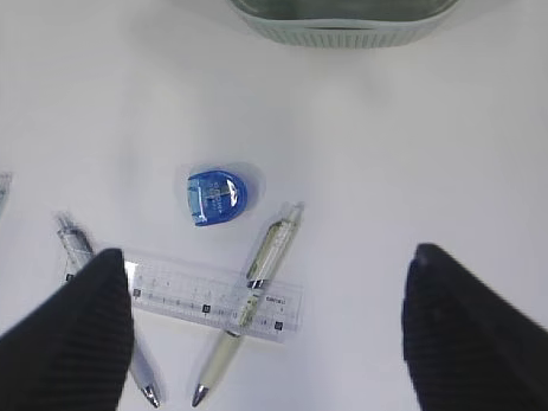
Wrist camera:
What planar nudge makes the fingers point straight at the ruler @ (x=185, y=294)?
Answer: Move 5.1 centimeters to the left and 19.3 centimeters down to align with the ruler @ (x=185, y=294).
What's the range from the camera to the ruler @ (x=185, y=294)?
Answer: Maybe 40.7 centimeters.
